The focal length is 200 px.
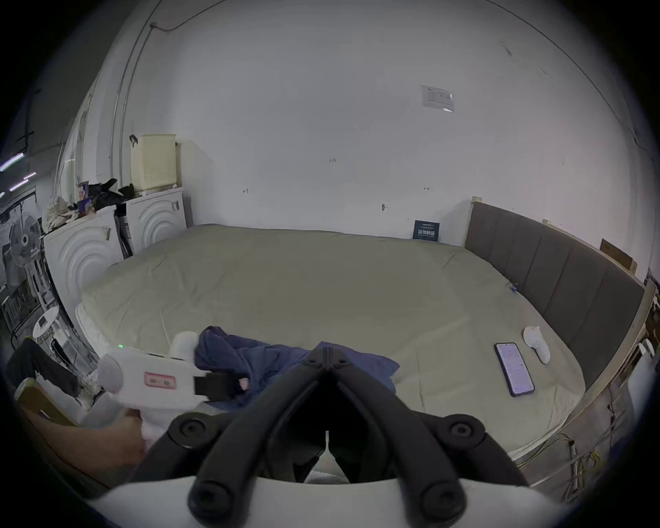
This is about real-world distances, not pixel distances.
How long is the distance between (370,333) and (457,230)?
110.9 centimetres

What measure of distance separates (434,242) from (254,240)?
1.08 m

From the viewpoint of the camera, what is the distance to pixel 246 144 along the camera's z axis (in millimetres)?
1147

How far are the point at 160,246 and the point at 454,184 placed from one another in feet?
6.24

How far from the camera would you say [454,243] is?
1.17 m

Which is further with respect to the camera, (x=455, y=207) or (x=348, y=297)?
(x=455, y=207)

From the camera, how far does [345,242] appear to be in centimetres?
105.3

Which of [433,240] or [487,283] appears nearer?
[487,283]

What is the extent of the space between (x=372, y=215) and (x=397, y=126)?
603 millimetres

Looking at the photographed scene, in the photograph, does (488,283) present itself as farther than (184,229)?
No

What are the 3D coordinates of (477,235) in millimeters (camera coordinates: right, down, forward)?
(844, -167, 901)

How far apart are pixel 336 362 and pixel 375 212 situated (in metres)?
1.21

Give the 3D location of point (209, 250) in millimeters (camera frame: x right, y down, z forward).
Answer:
(-611, -73, 868)

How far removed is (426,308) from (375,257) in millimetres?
393

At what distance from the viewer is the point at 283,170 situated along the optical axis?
119.1 cm

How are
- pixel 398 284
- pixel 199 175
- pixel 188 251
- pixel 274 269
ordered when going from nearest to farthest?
pixel 398 284, pixel 274 269, pixel 188 251, pixel 199 175

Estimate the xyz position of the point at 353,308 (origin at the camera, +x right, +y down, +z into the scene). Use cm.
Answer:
(6.3, 11.9, 52.1)

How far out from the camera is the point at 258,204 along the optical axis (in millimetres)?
1314

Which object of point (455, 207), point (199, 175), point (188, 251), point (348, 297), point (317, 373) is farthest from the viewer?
point (199, 175)

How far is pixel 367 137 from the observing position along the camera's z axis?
3.344 feet

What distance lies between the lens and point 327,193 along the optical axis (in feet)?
3.96

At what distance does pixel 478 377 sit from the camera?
0.959ft

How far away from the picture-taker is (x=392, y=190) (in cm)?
113.0
